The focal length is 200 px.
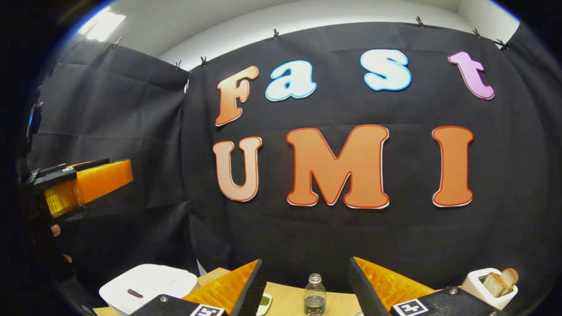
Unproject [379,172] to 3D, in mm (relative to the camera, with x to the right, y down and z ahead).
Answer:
(332, 50, 594)

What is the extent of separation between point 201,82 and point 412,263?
1.60 meters

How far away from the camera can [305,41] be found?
80.5cm

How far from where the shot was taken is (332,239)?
2.115ft

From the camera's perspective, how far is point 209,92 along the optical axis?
109.1 cm

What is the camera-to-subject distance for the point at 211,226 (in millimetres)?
1039

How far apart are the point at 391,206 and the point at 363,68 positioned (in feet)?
2.00

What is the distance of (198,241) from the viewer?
3.560 ft

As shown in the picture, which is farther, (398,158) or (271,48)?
(271,48)

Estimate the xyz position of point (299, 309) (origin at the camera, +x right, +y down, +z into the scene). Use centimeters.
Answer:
(4.2, 56.6, 45.5)

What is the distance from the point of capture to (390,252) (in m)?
0.53

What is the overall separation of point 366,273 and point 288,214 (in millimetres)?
667

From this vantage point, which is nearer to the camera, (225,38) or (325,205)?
(325,205)

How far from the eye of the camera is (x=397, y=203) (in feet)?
1.82

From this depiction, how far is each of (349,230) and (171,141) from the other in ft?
3.95

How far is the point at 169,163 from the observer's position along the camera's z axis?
44.48 inches

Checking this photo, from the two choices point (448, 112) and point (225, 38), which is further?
point (225, 38)
